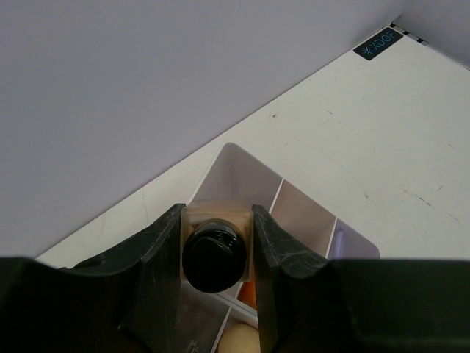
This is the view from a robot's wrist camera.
how far apart the white four-compartment box at (301, 213) and the beige sponge at (236, 342)
[inches] Answer in JSON.

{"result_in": 4.2}

In this image, is the dark cap narrower than 2 inches? Answer in JSON.

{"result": true}

which one is more distant the white four-compartment box or the beige sponge
Answer in JSON.

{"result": "white four-compartment box"}

